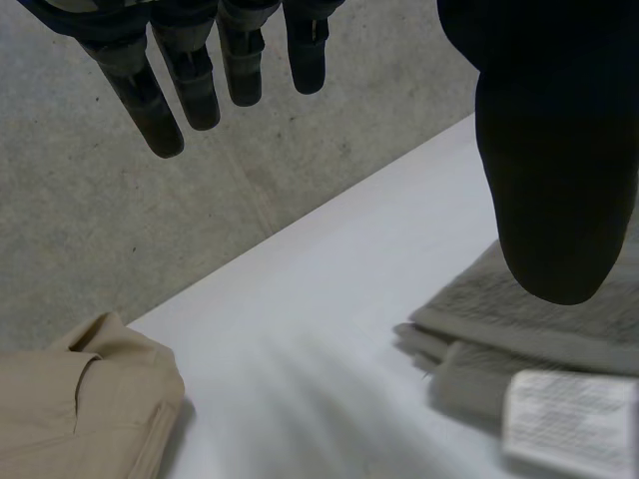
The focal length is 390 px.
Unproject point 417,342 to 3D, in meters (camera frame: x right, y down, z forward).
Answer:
(0.067, 0.069, 0.269)

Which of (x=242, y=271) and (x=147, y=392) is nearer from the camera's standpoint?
(x=147, y=392)

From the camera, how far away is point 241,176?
68.4cm

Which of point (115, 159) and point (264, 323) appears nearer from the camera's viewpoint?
point (264, 323)

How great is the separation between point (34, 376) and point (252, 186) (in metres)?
0.459

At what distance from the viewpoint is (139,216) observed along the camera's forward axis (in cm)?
61.9

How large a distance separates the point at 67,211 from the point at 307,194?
39.0 centimetres

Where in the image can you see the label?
(568, 419)

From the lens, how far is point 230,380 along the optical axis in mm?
337

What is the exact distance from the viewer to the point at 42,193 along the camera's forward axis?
1.828ft

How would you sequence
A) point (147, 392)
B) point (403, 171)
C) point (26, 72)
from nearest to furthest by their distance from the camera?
point (147, 392), point (26, 72), point (403, 171)

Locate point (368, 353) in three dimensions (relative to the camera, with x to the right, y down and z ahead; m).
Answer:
(0.036, 0.082, 0.288)

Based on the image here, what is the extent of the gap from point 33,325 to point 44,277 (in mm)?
73

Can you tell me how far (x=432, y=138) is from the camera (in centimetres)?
86.1

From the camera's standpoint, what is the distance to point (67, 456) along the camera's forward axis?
0.251m

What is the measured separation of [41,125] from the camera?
0.547 meters

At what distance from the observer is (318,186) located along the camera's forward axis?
0.752 m

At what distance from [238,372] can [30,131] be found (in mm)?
473
